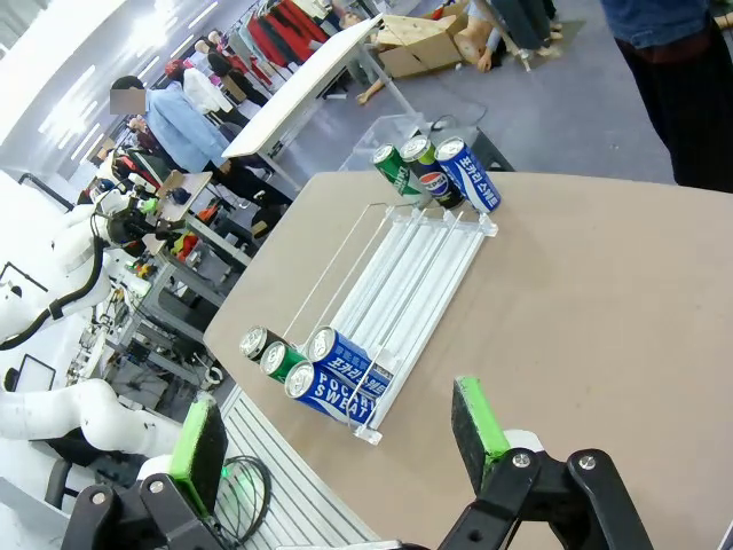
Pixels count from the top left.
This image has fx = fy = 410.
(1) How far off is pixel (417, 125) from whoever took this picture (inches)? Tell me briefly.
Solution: Seen from the camera, pixel (417, 125) lies at a depth of 103.3 inches.
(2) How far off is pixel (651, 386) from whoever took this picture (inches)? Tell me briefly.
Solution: Seen from the camera, pixel (651, 386) lies at a depth of 14.3 inches.
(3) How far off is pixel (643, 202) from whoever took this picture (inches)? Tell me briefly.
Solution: Seen from the camera, pixel (643, 202) lies at a depth of 18.9 inches.
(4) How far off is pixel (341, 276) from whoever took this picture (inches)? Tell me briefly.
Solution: Seen from the camera, pixel (341, 276) lies at a depth of 32.7 inches.
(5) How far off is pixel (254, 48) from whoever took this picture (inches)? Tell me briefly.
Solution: Seen from the camera, pixel (254, 48) lies at a depth of 144.2 inches.
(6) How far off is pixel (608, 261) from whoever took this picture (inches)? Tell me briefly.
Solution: Seen from the camera, pixel (608, 261) lies at a depth of 18.7 inches.
